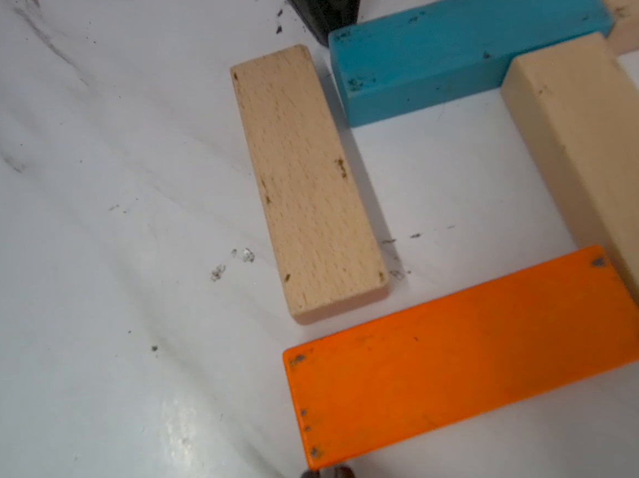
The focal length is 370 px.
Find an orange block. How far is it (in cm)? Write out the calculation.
Position in the image: (547, 326)
Edge pixels: (296, 412), (630, 298)
Span in the image = sqrt((630 - 296)^2 + (412 - 298)^2) = 353 px
Real span: about 8.8 cm
Distance from the camera = focal length * real span / span in the image = 370 * 8.8 / 353 = 9.2 cm
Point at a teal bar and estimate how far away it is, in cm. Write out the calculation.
Position in the image: (419, 57)
Edge pixels: (336, 81), (604, 5)
Span in the image = sqrt((604 - 336)^2 + (81 - 5)^2) = 279 px
Real span: about 9.1 cm
Distance from the camera = focal length * real span / span in the image = 370 * 9.1 / 279 = 12.1 cm
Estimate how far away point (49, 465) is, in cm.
10.7
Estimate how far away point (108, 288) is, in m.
0.123
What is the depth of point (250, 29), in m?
0.154
